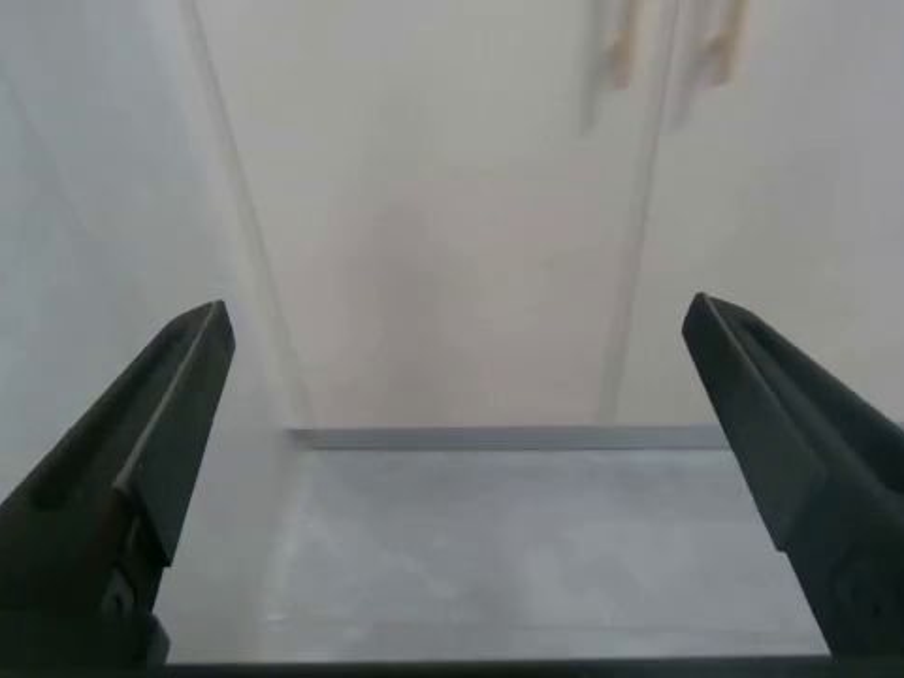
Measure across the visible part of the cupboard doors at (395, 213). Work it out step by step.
Physical span ~ 40.0 cm
Edge pixels: (255, 213), (641, 213)
Apparent span = 641 - 255 = 386 px
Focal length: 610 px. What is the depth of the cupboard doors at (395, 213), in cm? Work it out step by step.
Distance = focal length * physical span / apparent span = 610 * 40.0 / 386 = 63.2 cm
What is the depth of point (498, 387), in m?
0.783
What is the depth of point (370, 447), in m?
0.941
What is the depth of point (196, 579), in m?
0.607
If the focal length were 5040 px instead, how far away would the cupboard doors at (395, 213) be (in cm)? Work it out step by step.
Distance = focal length * physical span / apparent span = 5040 * 40.0 / 386 = 522.3 cm
